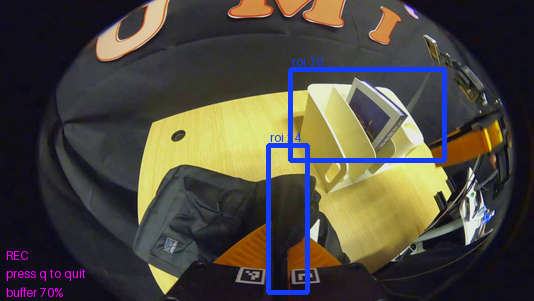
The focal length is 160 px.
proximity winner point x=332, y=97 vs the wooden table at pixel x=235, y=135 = Point x=332, y=97
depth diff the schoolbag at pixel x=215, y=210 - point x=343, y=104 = -4.9 centimetres
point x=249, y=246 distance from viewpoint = 9.2 centimetres
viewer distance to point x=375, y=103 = 28.6 centimetres
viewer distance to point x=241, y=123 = 55.5 centimetres
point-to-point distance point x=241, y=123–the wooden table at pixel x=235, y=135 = 7.0 centimetres
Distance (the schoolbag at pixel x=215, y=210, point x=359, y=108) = 45.2 centimetres
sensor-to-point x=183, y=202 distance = 31.9 centimetres
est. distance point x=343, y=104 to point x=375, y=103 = 9.6 centimetres
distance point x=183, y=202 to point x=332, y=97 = 49.7 centimetres
